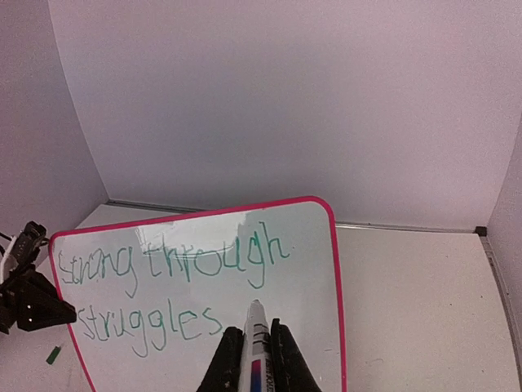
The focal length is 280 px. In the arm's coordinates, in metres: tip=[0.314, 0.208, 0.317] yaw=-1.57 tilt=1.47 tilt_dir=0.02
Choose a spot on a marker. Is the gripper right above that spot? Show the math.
Marker: pixel (256, 376)
Spot straight below the gripper: (261, 337)
Error right in the image ≈ 0.001 m
Error up in the image ≈ -0.023 m
Image right, in the arm's axes = (cos(yaw), sin(yaw)) = (cos(-1.57), sin(-1.57)) = (0.001, -1.000)
Image up, in the arm's axes = (-sin(yaw), cos(yaw)) = (1.000, 0.001)
Move = error right × image right + error up × image up = 0.001 × (0.001, -1.000) + (-0.023) × (1.000, 0.001) = (-0.023, -0.001) m
New position = tip + move = (0.314, 0.208) + (-0.023, -0.001) = (0.291, 0.207) m
Length of the move = √((-0.023)² + (-0.001)²) = 0.023 m
Lined up (within 0.02 m)? 0.023 ≥ 0.02, so no
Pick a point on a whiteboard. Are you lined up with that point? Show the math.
Whiteboard: pixel (157, 287)
Spot straight below the gripper: (261, 337)
Error right in the image ≈ -0.130 m
Error up in the image ≈ 0.138 m
Image right, in the arm's axes = (cos(yaw), sin(yaw)) = (cos(-1.57), sin(-1.57)) = (0.001, -1.000)
Image up, in the arm's axes = (-sin(yaw), cos(yaw)) = (1.000, 0.001)
Move = error right × image right + error up × image up = -0.130 × (0.001, -1.000) + 0.138 × (1.000, 0.001) = (0.138, 0.130) m
New position = tip + move = (0.314, 0.208) + (0.138, 0.130) = (0.452, 0.338) m
Length of the move = √(0.138² + 0.130²) = 0.190 m
Lined up (within 0.02 m)? 0.190 ≥ 0.02, so no
